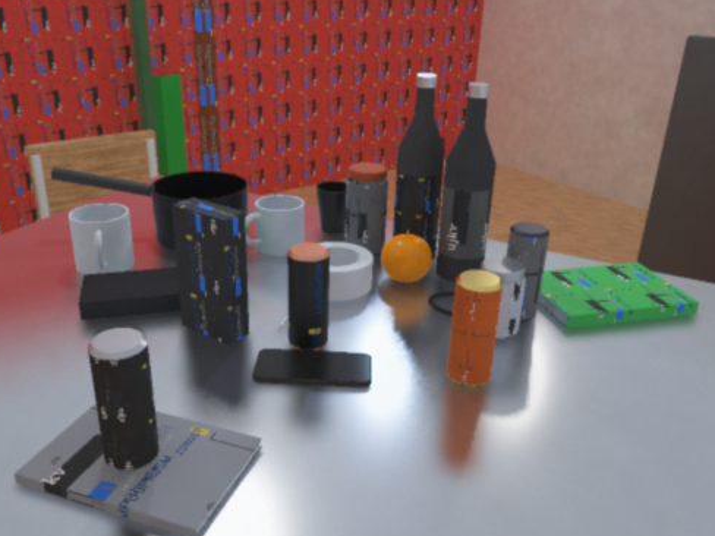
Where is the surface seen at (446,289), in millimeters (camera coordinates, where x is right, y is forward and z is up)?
(137, 1083, -33)

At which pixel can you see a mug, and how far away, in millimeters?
(277, 224), 1155 millimeters

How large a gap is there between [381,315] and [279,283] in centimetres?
18.4

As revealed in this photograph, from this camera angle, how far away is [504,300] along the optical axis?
916mm

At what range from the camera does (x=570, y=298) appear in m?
1.026

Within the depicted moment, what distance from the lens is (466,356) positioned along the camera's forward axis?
0.819 metres

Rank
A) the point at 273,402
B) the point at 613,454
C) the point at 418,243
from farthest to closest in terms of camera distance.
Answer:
1. the point at 418,243
2. the point at 273,402
3. the point at 613,454

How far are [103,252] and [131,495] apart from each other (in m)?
0.529

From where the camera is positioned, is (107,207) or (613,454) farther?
(107,207)

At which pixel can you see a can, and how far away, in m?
(125, 399), 0.625 m

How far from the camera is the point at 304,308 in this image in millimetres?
869

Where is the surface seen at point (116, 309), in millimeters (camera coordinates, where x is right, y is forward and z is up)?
(-337, 959, -58)

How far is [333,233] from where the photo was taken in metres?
1.280

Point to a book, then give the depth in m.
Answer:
(156, 488), 0.643 m

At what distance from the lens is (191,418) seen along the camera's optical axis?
0.761 metres

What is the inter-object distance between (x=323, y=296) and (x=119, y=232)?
0.397m

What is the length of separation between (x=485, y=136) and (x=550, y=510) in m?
0.568

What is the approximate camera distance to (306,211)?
54.52 inches

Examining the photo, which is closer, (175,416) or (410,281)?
(175,416)

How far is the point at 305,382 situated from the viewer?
826 mm
